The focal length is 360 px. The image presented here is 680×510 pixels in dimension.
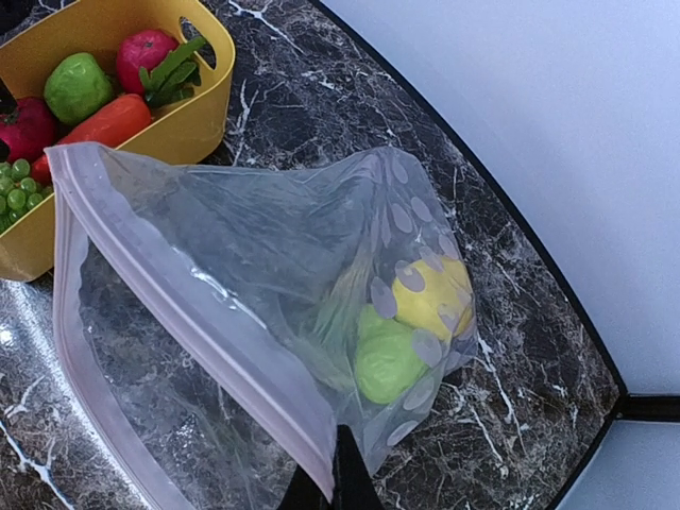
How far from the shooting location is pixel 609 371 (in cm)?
39.1

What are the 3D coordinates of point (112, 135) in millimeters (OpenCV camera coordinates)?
(-211, -116, 297)

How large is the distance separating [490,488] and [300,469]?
0.37m

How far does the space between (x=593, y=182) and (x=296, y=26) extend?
1.382ft

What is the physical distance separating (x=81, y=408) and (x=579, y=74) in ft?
1.88

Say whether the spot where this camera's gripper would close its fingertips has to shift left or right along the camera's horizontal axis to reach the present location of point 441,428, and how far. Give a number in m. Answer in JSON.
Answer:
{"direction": "right", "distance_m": 0.112}

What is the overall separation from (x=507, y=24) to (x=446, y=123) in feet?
0.54

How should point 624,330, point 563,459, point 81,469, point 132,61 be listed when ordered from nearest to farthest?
point 81,469
point 132,61
point 563,459
point 624,330

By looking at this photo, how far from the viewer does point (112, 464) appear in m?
0.25

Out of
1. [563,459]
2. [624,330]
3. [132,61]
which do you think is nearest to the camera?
[132,61]

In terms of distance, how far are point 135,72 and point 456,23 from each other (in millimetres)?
355

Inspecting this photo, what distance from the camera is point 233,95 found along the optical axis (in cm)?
37.8

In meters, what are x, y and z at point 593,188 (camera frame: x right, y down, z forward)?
(0.293, -0.074, 0.327)

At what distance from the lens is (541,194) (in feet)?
1.29

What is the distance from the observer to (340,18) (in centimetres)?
46.5

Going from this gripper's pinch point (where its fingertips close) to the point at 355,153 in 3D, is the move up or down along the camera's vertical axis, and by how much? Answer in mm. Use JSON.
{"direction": "up", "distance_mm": 163}

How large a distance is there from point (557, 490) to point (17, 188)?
0.68 m

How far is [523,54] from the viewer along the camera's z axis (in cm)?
30.6

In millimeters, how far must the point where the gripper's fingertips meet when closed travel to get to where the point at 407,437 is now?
268

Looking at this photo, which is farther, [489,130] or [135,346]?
[489,130]

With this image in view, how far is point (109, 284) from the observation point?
0.968 ft

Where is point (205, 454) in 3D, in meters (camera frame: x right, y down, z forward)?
(-0.110, 0.176, 0.277)

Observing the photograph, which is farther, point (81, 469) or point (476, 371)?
point (476, 371)

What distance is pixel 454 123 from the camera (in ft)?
1.44

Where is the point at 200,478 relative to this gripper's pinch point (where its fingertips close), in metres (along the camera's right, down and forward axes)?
(-0.116, 0.148, 0.176)

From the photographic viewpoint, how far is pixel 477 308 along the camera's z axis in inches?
14.56

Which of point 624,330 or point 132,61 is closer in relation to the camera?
point 132,61
